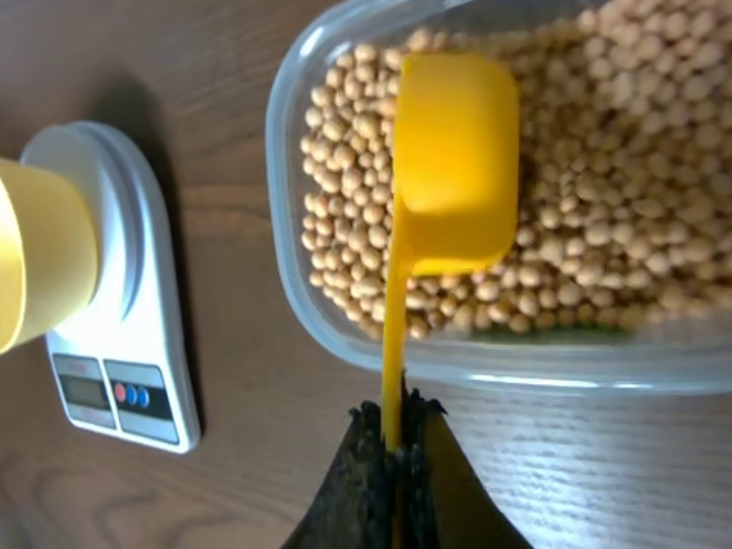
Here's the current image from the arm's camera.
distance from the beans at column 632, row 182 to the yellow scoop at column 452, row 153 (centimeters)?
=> 5.6 centimeters
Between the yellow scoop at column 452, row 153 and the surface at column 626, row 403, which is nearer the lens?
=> The yellow scoop at column 452, row 153
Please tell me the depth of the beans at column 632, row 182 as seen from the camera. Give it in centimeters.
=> 13.6 centimeters
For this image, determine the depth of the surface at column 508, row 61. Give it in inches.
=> 5.5 inches
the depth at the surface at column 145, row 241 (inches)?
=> 11.9 inches
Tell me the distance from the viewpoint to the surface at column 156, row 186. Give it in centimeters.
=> 30.9 centimeters
